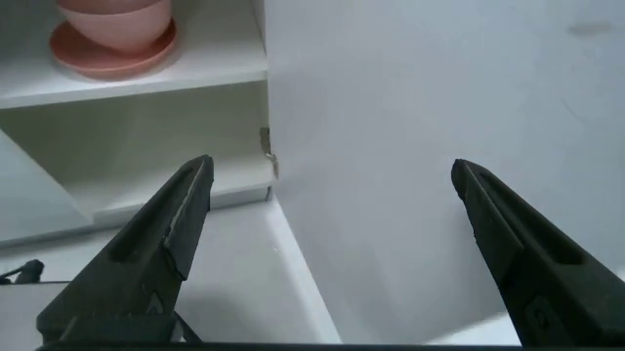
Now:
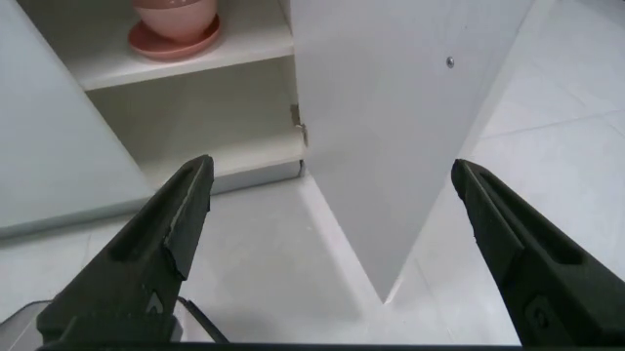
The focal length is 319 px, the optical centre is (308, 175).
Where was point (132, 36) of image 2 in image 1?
[56, 43]
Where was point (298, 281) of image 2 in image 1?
[261, 325]
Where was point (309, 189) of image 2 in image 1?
[275, 216]
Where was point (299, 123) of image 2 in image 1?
[269, 151]
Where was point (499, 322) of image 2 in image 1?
out of view
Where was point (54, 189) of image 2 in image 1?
out of view
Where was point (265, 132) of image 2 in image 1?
[230, 151]
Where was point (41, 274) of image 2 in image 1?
out of view
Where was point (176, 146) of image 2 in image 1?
[123, 163]
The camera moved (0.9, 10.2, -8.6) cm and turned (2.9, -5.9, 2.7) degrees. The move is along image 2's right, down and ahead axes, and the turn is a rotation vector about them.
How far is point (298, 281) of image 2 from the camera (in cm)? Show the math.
Match in image 1: (261, 325)
Lens distortion: small
Without the rotation = (261, 325) rotated by (-2.9, 5.9, -2.7) degrees = (301, 345)
Shift in y = 345 - 281 = 64 px
Pixels from centre = 345 - 175 = 170 px
Depth = (focal length * move down - pixels from centre * move ahead) / shift = (319 * 10.2 - 170 * (-8.6)) / 64 = (3253.8 - (-1462)) / 64 = 4715.8 / 64 = 73.7 cm
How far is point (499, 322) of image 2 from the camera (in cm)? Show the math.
Match in image 1: out of view, so can't triangulate
Depth: about 65.0 cm
